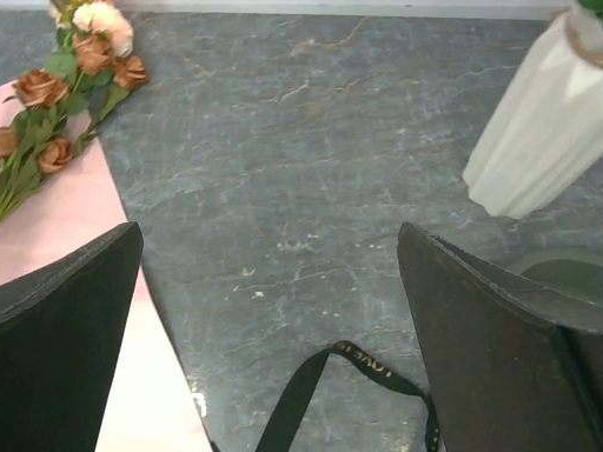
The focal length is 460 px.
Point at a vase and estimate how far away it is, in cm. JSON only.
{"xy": [581, 87], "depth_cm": 26.6}
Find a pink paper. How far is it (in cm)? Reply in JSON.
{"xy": [150, 416], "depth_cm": 40.4}
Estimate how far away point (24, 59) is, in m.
0.613
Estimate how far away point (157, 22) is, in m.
0.609
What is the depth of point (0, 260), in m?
0.487
